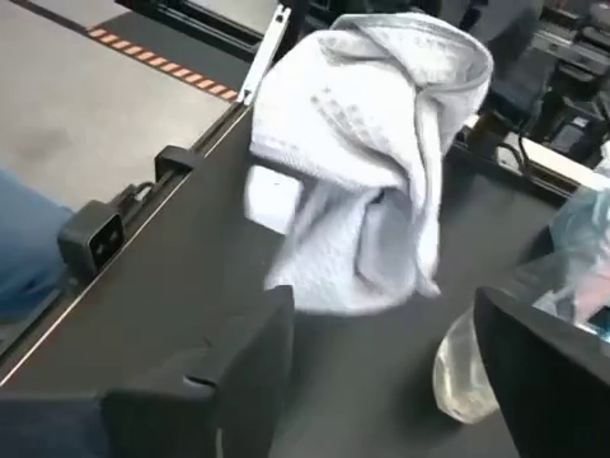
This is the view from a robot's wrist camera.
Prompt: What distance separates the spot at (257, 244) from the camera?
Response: 44.0 cm

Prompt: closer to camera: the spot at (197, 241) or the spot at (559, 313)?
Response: the spot at (559, 313)

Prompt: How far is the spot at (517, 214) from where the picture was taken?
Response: 60.9 cm

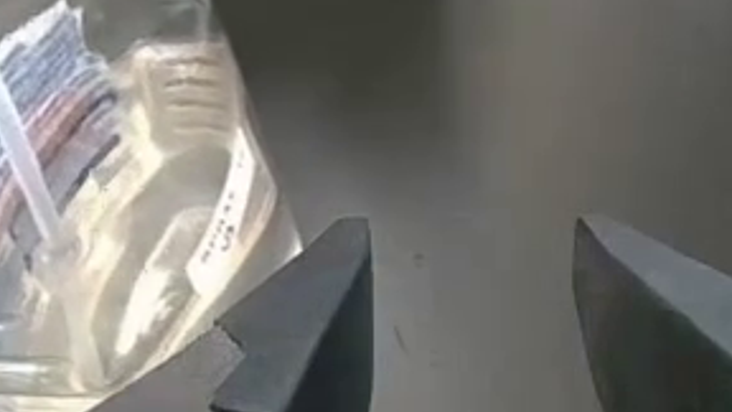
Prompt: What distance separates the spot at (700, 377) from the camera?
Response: 7.2 cm

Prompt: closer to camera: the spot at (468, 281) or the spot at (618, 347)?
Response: the spot at (618, 347)

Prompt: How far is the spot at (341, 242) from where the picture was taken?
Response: 9.6 cm

